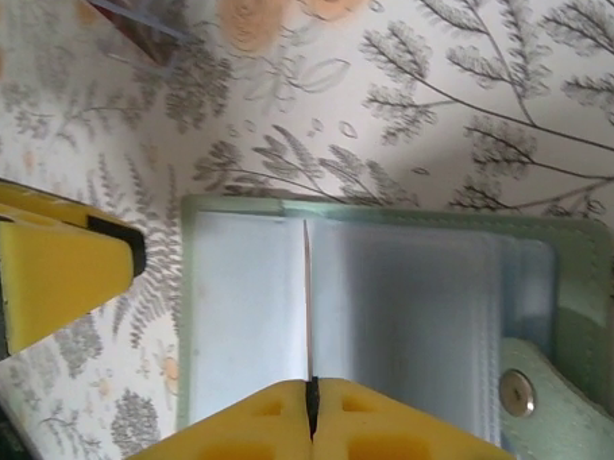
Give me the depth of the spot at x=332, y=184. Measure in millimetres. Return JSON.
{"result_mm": 168}
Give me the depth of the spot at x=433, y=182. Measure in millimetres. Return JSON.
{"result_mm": 142}
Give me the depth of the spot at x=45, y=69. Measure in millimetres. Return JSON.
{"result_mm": 338}
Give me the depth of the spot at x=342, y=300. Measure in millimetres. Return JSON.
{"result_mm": 158}
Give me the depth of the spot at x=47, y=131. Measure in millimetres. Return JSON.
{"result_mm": 340}
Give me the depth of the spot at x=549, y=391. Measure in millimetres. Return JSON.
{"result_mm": 109}
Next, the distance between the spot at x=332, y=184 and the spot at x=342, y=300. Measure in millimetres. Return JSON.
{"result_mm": 37}
